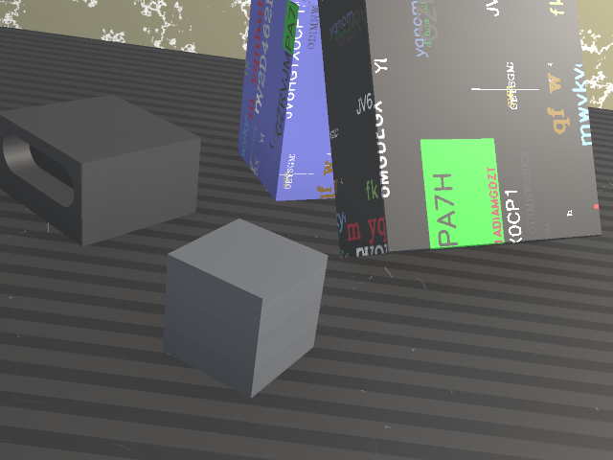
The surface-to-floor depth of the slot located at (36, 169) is 1.3 cm.
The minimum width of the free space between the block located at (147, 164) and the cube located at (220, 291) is 7.5 cm.
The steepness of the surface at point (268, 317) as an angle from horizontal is 90 deg.
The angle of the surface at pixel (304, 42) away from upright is 0 deg.
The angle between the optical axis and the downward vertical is 64 deg.
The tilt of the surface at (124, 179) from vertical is 0 deg.
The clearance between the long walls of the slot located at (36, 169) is 2.0 cm.
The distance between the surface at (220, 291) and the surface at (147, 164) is 11.6 cm.
